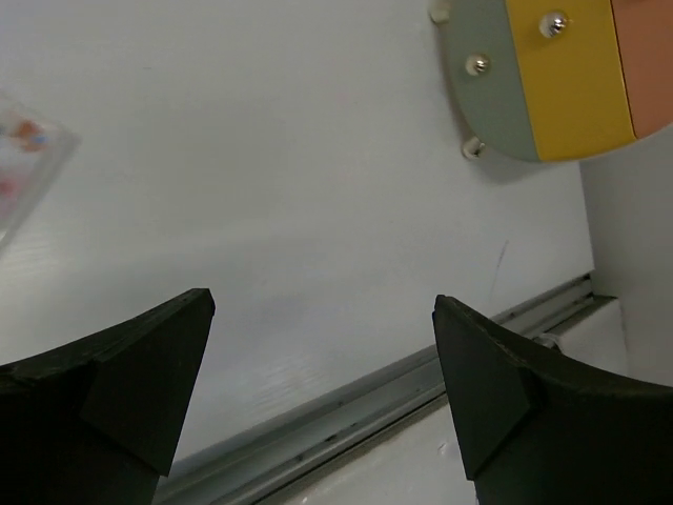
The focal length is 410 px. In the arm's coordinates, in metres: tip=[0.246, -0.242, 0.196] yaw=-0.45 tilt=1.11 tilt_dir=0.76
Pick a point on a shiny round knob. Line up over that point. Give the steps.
Shiny round knob: at (554, 21)
Spot straight below the gripper: (181, 301)
Gap right in the image: about 0.264 m
Gap up in the image: about 0.243 m
Image right, in the arm's axes = (cos(yaw), sin(yaw)) = (cos(-0.45), sin(-0.45)) = (0.900, -0.435)
Image up, in the arm's axes = (-sin(yaw), cos(yaw)) = (0.435, 0.900)
Move = gap right * image right + gap up * image up = 0.264 * (0.900, -0.435) + 0.243 * (0.435, 0.900) = (0.343, 0.104) m
New position = tip + move = (0.246, -0.242) + (0.343, 0.104) = (0.589, -0.138) m
Distance to move = sqrt(0.343^2 + 0.104^2) = 0.358 m
Lined up to begin with (within 0.02 m)? 0.358 >= 0.02, so no
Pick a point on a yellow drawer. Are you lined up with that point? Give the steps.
Yellow drawer: at (571, 71)
Spot straight below the gripper: (181, 301)
Gap right in the image: about 0.280 m
Gap up in the image: about 0.201 m
Image right, in the arm's axes = (cos(yaw), sin(yaw)) = (cos(-0.45), sin(-0.45)) = (0.900, -0.435)
Image up, in the arm's axes = (-sin(yaw), cos(yaw)) = (0.435, 0.900)
Move = gap right * image right + gap up * image up = 0.280 * (0.900, -0.435) + 0.201 * (0.435, 0.900) = (0.339, 0.059) m
New position = tip + move = (0.246, -0.242) + (0.339, 0.059) = (0.585, -0.183) m
Distance to move = sqrt(0.339^2 + 0.059^2) = 0.344 m
Lined up (within 0.02 m)? 0.344 >= 0.02, so no
